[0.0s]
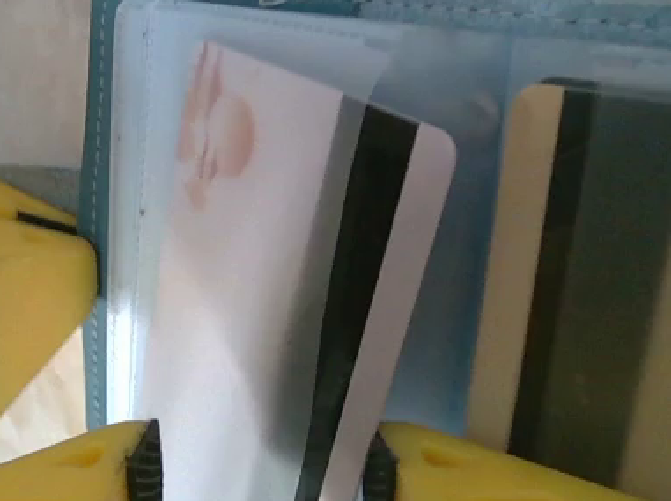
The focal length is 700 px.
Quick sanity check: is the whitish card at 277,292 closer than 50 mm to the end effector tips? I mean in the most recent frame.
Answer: yes
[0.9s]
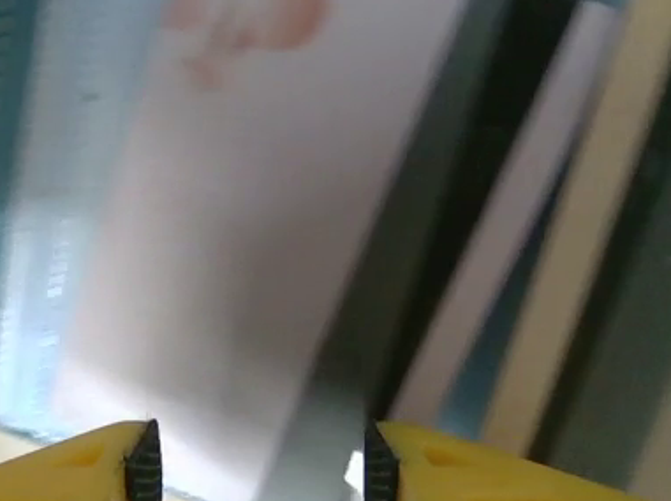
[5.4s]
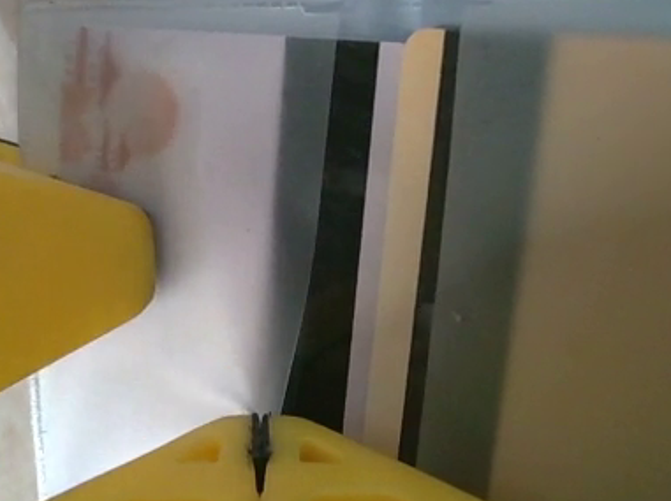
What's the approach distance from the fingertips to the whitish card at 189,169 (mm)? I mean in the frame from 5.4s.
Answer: about 24 mm
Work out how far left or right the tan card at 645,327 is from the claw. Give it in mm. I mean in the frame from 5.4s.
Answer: 37 mm to the right
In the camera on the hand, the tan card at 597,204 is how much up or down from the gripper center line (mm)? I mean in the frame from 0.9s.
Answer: 35 mm up
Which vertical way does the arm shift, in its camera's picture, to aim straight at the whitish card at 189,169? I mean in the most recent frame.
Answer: up
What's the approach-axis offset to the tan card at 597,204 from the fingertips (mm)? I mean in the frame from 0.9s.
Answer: about 5 mm
